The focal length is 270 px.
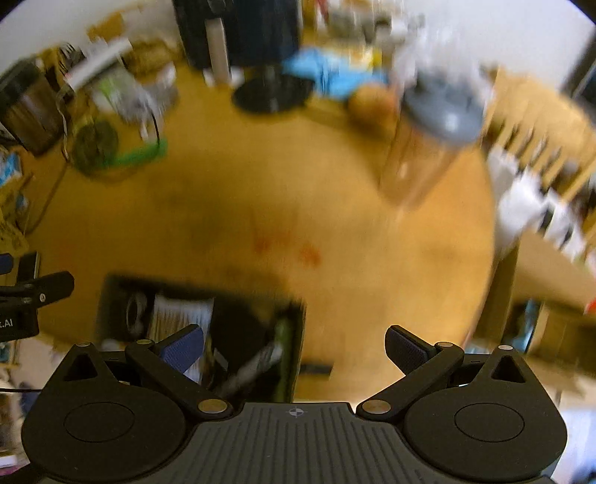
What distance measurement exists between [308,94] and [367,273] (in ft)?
1.09

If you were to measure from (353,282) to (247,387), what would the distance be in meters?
0.18

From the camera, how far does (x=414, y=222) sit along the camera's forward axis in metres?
0.37

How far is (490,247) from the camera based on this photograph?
1.166 ft

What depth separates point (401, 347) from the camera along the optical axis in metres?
0.11

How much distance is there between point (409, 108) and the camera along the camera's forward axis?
8.84 inches

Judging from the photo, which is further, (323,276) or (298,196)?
(298,196)

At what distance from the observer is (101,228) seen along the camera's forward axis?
1.240 feet

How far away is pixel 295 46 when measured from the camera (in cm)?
46.8

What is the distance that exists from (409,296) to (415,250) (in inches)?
2.58

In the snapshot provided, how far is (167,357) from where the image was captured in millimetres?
90

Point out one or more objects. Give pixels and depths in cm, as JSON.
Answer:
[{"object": "marbled stick", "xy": [257, 363], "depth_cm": 26.9}]

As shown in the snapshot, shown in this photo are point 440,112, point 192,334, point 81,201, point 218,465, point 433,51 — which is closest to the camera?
point 218,465

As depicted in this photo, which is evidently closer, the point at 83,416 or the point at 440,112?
the point at 83,416

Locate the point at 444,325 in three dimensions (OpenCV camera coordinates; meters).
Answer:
(0.195, 0.086, 0.321)

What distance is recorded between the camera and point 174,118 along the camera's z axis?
0.45m

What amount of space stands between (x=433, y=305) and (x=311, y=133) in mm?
321

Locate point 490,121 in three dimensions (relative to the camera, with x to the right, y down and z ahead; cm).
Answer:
(42.9, -30.3, 44.5)
